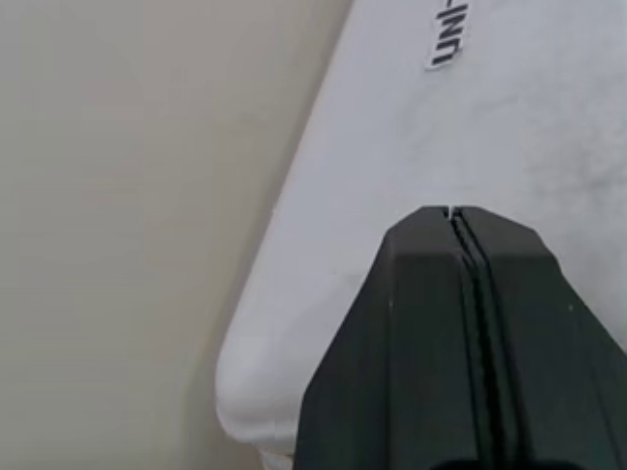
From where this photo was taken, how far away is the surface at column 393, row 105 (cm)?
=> It's about 16.0 centimeters away.
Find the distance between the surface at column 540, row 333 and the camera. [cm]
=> Depth: 6.6 centimeters.
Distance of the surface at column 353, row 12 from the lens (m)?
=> About 0.209 meters from the camera.
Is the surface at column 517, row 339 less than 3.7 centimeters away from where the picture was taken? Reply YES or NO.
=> NO
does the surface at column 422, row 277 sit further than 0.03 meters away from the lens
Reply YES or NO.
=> YES
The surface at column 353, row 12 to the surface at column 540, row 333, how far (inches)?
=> About 6.3 inches.
